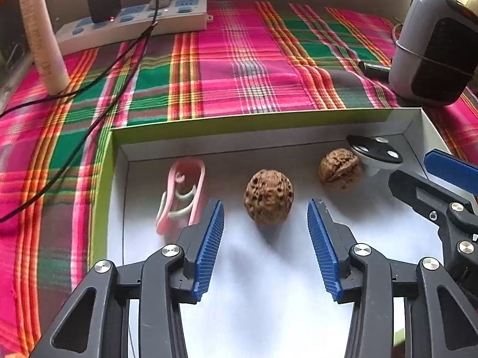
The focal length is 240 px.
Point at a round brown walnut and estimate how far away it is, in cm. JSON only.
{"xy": [268, 196], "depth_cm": 12.0}
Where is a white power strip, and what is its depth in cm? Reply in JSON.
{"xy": [185, 15], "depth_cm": 25.9}
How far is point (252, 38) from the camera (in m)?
0.278
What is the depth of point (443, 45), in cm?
17.3
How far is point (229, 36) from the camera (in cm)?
27.6
